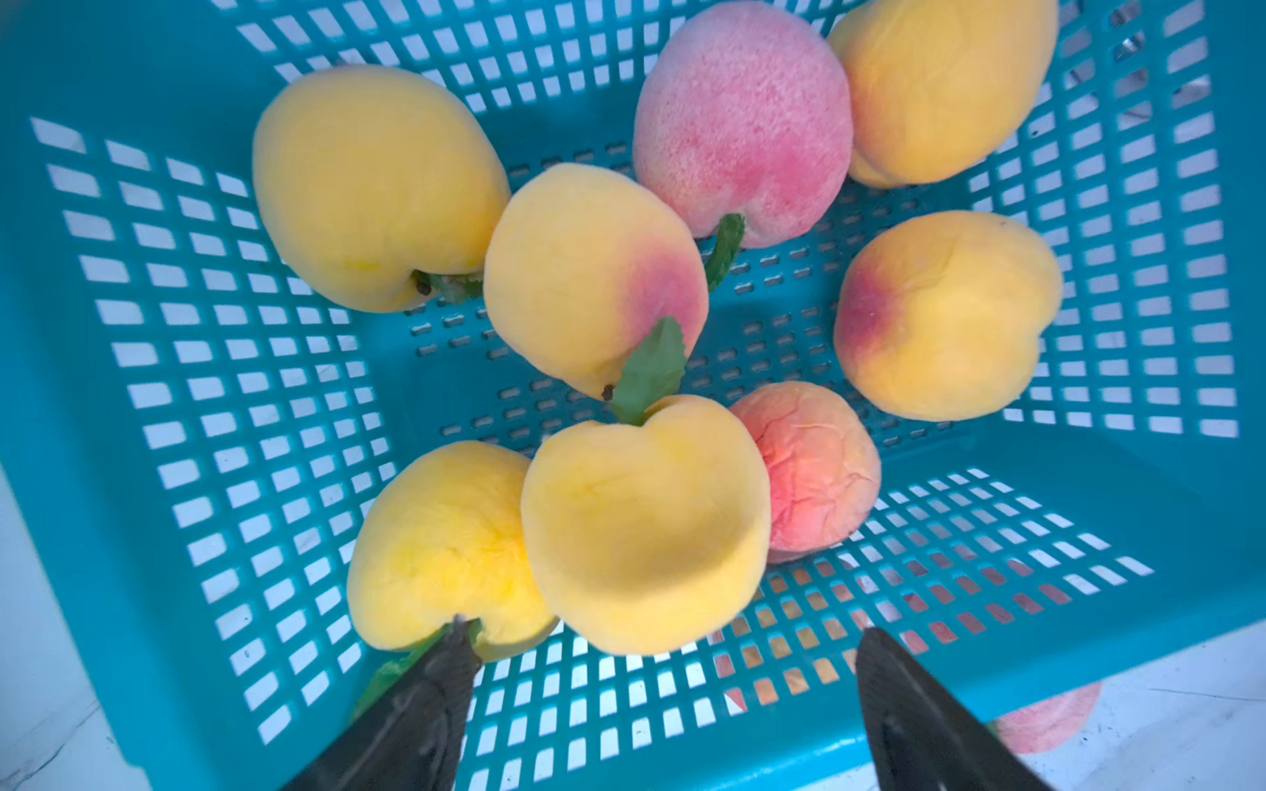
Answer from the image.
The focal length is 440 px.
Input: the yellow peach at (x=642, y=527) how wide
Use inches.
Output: 2.7 inches
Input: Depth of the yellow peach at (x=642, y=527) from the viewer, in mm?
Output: 111 millimeters
